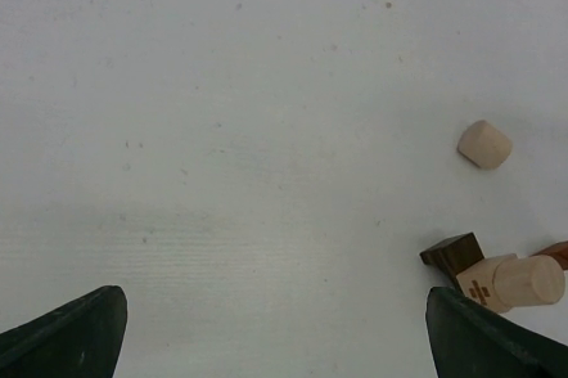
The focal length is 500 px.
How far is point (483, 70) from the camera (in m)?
0.43
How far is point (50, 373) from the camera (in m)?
0.11
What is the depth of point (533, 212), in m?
0.42
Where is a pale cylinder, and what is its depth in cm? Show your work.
Pixel: (531, 280)
Edges: (529, 257), (529, 305)
Span in the image = 305 − 257 = 48 px
True span ≈ 2.9 cm
Distance = focal length × true span ÷ span in the image = 500 × 2.9 ÷ 48 = 30.2 cm
